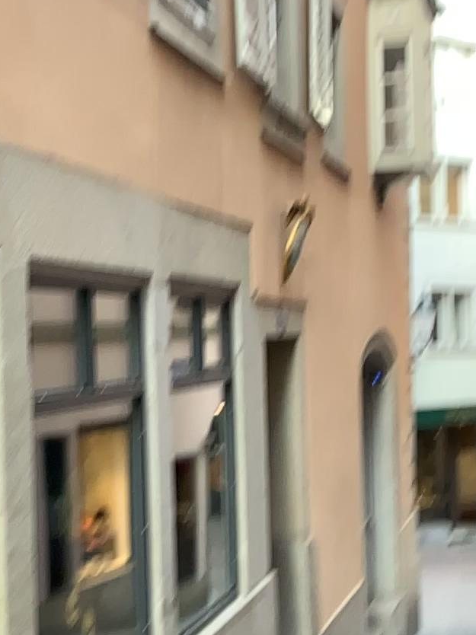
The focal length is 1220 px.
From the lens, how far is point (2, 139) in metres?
3.77

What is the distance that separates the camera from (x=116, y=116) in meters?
4.65

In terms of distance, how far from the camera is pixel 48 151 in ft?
13.4

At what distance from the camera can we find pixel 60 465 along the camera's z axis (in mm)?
4328

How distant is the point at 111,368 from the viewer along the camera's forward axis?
4.66 m
